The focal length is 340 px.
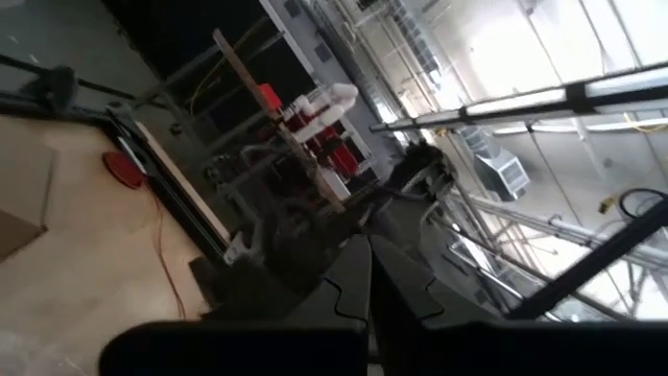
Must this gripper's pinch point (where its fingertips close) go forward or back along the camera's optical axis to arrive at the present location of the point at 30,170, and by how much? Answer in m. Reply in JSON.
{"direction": "forward", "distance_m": 0.143}

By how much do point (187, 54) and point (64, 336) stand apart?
4.290 metres

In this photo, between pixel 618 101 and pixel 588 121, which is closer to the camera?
pixel 618 101

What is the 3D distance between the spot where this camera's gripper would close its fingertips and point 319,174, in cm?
249.4

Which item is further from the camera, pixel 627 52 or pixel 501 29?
pixel 501 29

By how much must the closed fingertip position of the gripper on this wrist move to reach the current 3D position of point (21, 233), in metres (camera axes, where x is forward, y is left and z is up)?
(0.114, 0.221, -0.009)

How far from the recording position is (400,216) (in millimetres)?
368

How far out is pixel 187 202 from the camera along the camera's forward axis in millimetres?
585

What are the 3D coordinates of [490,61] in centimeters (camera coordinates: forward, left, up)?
(315.2, -144.8, 122.1)

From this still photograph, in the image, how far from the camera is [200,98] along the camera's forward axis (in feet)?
11.092

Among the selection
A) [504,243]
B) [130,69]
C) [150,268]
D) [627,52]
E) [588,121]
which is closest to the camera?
[150,268]

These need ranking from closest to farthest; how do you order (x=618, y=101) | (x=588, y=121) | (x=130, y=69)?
(x=618, y=101) → (x=588, y=121) → (x=130, y=69)

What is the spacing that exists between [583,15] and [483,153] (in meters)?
1.813

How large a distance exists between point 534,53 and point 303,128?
1.961 m

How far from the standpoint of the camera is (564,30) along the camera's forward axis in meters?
2.364

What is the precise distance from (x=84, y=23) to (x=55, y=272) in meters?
3.794

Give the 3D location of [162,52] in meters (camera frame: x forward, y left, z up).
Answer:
(3.847, 1.998, 1.589)

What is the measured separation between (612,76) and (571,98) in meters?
0.204

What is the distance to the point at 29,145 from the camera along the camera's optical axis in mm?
270

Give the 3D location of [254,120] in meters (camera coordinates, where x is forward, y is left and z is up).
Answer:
(2.545, 0.618, 0.530)

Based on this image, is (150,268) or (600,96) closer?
(150,268)

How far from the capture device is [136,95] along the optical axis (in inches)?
119.89

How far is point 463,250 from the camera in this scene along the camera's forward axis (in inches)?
204.52

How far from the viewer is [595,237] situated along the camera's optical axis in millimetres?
3202

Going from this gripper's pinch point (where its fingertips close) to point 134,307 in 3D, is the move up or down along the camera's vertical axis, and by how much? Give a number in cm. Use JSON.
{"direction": "down", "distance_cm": 9.8}

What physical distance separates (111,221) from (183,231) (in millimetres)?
152

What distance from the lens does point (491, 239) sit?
4868mm
